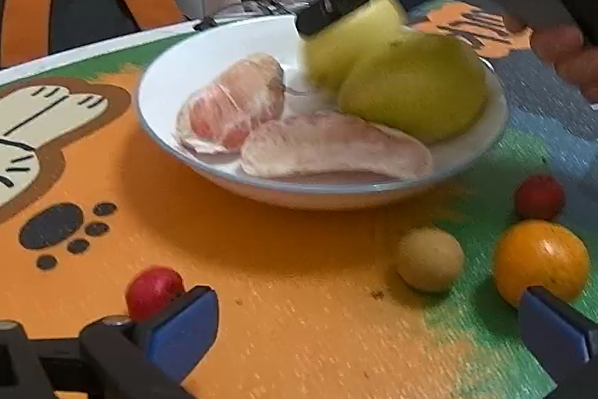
1. What's the distance from my viewpoint to the white plate at (196, 61)?
1: 0.300 m
2: 0.180 m
3: 0.501 m
1
2. The peeled pink pomelo segment at (308, 143) length?
1: 0.088 m
2: 0.135 m
1
